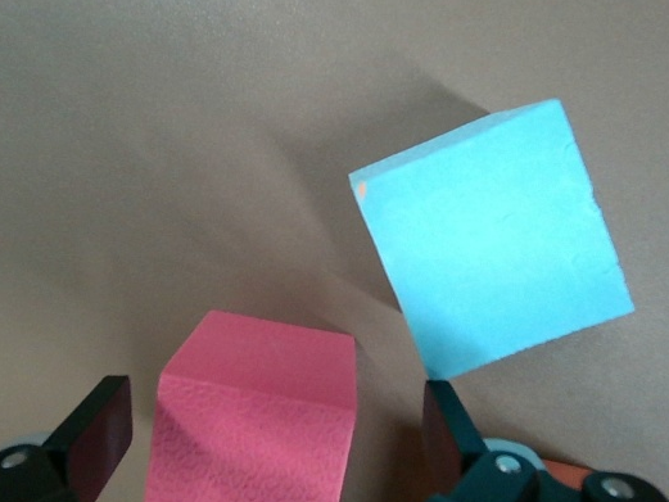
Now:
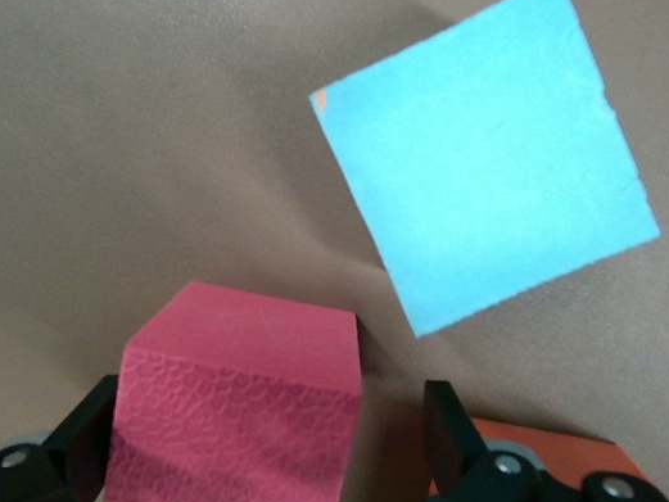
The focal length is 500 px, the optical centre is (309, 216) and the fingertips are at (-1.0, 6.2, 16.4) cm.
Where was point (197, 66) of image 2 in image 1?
[244, 128]
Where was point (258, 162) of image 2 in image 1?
[295, 213]
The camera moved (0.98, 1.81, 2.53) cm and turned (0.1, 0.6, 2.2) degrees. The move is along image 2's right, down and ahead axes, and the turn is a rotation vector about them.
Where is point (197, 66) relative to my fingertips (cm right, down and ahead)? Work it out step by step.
Same point in image 1: (244, 128)
Lens distortion: small
Without the rotation = (244, 128) rotated by (-0.1, -0.6, -2.2) degrees = (235, 131)
Parallax in y = 131 - 66 = 65 px
Pixels from centre = 131 - 216 = -85 px
Depth = (focal length * move down - pixels from centre * move ahead) / parallax = (500 * 1.81 - (-85) * 2.53) / 65 = (905 - (-215.05)) / 65 = 1120.05 / 65 = 17.2 cm
Right of the camera = (x - centre x) * depth / focal length = (197 - 309) * 17.2 / 500 = -3.9 cm
Down from the camera = (y - centre y) * depth / focal length = (66 - 216) * 17.2 / 500 = -5.2 cm
From the fingertips = (right, down, depth) - fingertips = (-3.9, -5.2, 17.2) - (-1.0, 6.2, 16.4) = (-2.9, -11.4, 0.8) cm
Between the fingers? no
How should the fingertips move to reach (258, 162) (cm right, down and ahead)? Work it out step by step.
Same point in image 1: (295, 213)
Lens distortion: small
Without the rotation = (295, 213) rotated by (-0.1, -0.6, -2.2) degrees = (290, 215)
Parallax in y = 215 - 162 = 53 px
Pixels from centre = 215 - 216 = -1 px
Depth = (focal length * move down - pixels from centre * move ahead) / parallax = (500 * 1.81 - (-1) * 2.53) / 53 = (905 - (-2.53)) / 53 = 907.53 / 53 = 17.1 cm
Right of the camera = (x - centre x) * depth / focal length = (258 - 309) * 17.1 / 500 = -1.7 cm
Down from the camera = (y - centre y) * depth / focal length = (162 - 216) * 17.1 / 500 = -1.8 cm
From the fingertips = (right, down, depth) - fingertips = (-1.7, -1.8, 17.1) - (-1.0, 6.2, 16.4) = (-0.7, -8.0, 0.7) cm
Between the fingers? no
